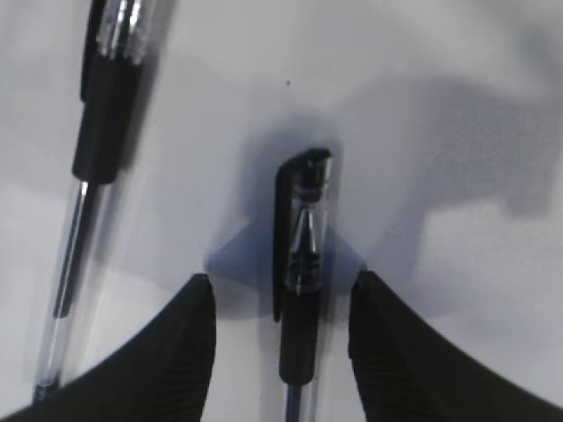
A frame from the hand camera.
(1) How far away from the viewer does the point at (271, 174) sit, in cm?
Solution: about 10.9cm
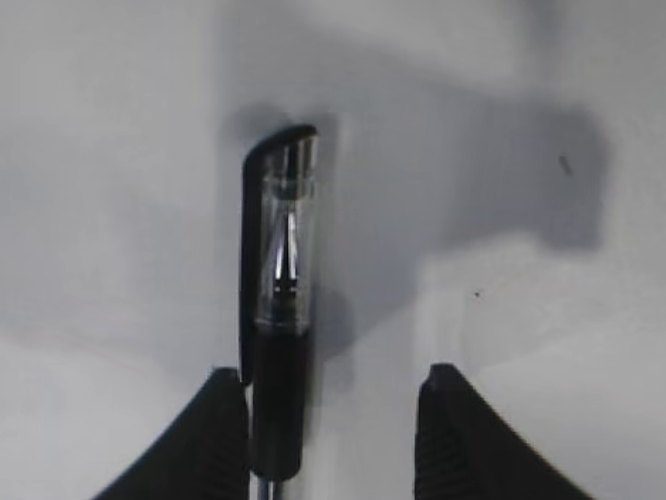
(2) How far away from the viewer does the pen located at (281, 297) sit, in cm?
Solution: about 12.6cm
